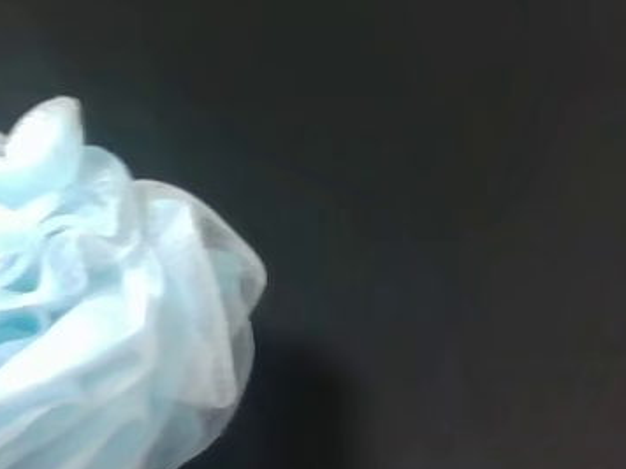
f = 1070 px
Pick the nearer of the point at (482, 385) and the point at (164, 280).
The point at (164, 280) is closer.

Pick the nearer of the point at (7, 364) and the point at (616, 211).
The point at (7, 364) is closer.

Pick the nearer of the point at (554, 236) and the point at (327, 28).
The point at (554, 236) is closer.

Give the depth of the point at (217, 165) relative to the camera. Roughly is fine.
The depth is 461 millimeters.

Between the point at (217, 165) and the point at (327, 28), how far is it? Roughly is fine.
About 106 millimeters.

Work out how far the point at (7, 364) is from the point at (616, 211). Roughly is fine.
Roughly 267 millimeters.

Estimate the true distance between the point at (164, 280) and the point at (554, 236). Roughly is fine.
approx 182 millimeters

